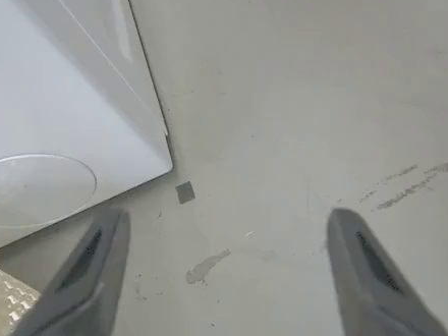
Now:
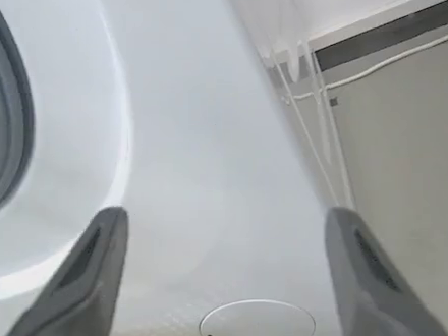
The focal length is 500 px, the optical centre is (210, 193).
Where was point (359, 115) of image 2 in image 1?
out of view
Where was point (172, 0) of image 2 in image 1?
out of view
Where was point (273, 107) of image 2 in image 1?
out of view
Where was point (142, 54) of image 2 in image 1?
out of view
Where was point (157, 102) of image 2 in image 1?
out of view
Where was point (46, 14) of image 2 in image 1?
out of view
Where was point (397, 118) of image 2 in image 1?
out of view
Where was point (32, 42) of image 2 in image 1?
out of view
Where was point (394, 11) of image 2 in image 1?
out of view
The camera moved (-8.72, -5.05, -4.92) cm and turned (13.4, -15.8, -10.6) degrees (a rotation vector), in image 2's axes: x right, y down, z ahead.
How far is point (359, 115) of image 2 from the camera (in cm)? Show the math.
In image 1: out of view, so can't triangulate
Depth ≈ 79.4 cm
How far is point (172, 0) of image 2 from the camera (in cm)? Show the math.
In image 1: out of view, so can't triangulate
Depth ≈ 26.3 cm
